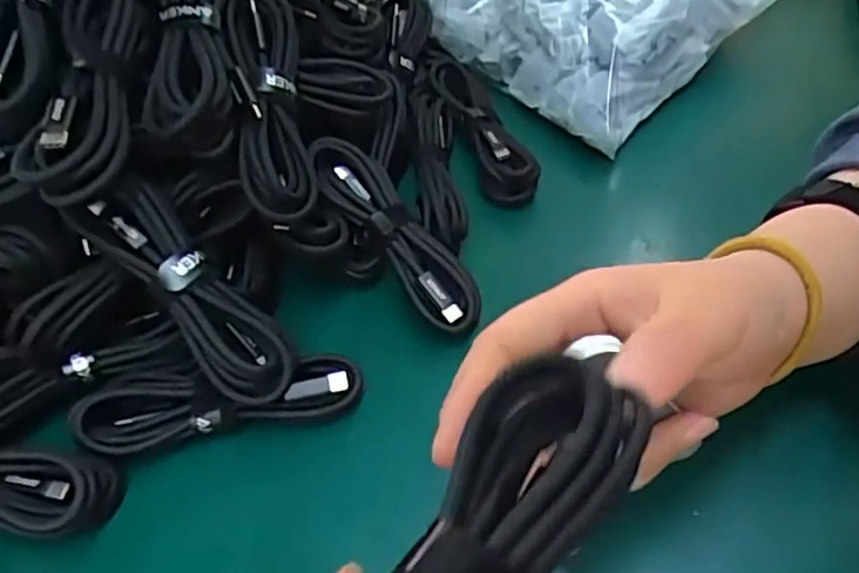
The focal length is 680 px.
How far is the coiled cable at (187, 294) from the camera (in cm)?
27.5
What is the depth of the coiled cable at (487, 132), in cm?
40.1
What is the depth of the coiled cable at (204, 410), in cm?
29.0
